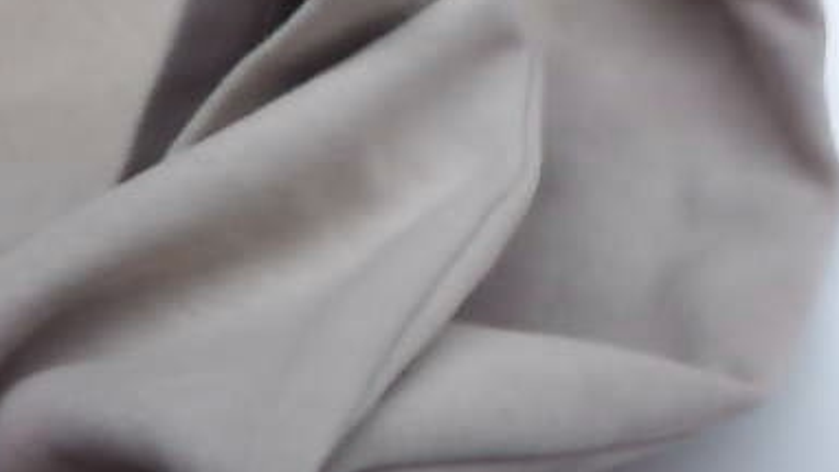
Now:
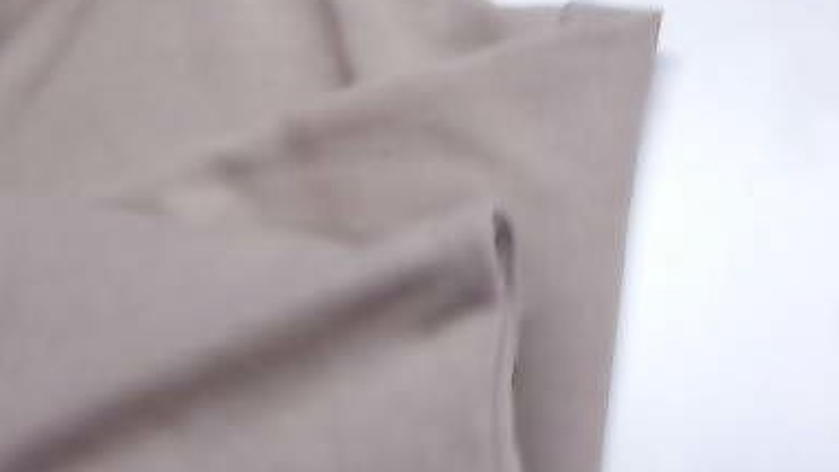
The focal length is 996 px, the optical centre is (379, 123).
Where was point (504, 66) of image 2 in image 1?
out of view
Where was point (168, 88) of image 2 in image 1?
out of view
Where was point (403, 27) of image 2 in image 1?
out of view
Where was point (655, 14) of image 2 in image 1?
out of view
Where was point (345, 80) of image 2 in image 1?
out of view
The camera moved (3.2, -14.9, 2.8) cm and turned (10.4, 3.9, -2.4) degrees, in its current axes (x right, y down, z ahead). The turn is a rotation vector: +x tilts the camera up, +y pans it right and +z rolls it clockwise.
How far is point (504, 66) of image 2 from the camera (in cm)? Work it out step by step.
Same point in image 1: out of view, so can't triangulate
Depth by eye ≈ 23.5 cm
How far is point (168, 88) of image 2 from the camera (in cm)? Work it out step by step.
Same point in image 1: out of view, so can't triangulate
Depth by eye ≈ 27.3 cm
